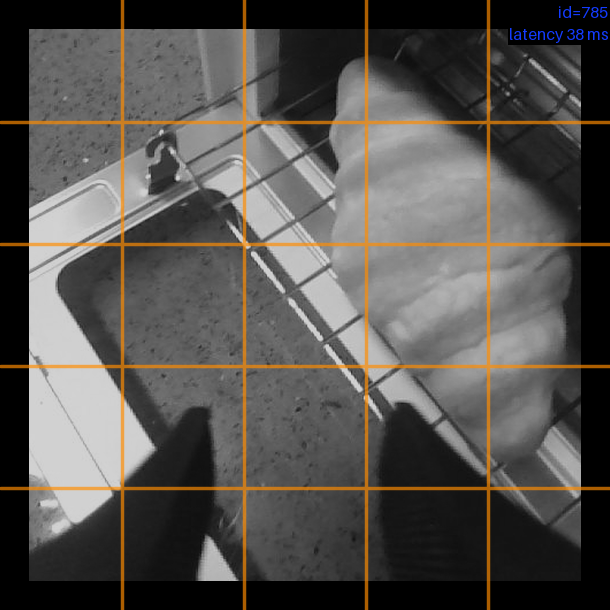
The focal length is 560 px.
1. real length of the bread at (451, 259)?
4.4 inches
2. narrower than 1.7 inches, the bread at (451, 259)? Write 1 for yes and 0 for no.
0
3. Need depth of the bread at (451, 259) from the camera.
6.6 inches
